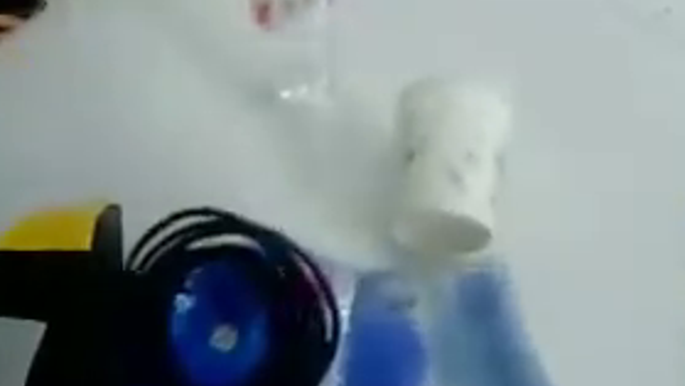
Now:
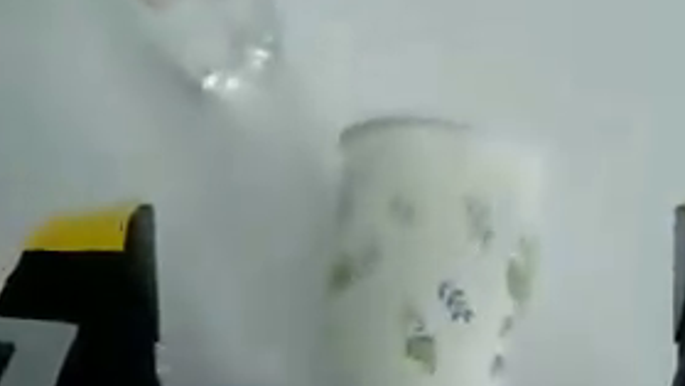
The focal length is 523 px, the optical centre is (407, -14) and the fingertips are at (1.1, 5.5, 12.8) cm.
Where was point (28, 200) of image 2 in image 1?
[115, 172]
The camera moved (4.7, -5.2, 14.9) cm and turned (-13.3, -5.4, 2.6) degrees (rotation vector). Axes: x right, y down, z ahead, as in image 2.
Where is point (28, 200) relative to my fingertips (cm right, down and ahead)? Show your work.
Same point in image 1: (115, 172)
Lens distortion: too large to triangulate
Depth by eye ≈ 19.3 cm
Right of the camera ≈ -18.9 cm
Down from the camera ≈ 10.7 cm
From the fingertips = (right, down, depth) - fingertips = (-18.9, 10.7, 19.3) - (1.1, 5.5, 12.8) = (-20.0, 5.2, 6.5) cm
If I closed now, would that point be between the fingertips? no
